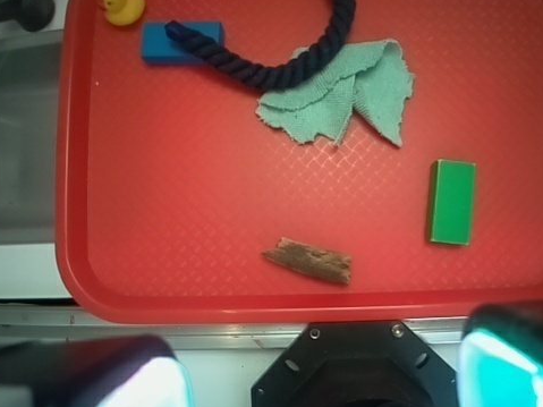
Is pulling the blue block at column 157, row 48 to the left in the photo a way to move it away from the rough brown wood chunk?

yes

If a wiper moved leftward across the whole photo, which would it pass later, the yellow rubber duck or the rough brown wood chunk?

the yellow rubber duck

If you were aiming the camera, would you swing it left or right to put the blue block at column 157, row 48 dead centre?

left

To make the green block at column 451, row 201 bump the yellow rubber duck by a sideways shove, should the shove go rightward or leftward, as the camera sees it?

leftward

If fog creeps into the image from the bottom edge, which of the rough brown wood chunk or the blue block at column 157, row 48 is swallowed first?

the rough brown wood chunk

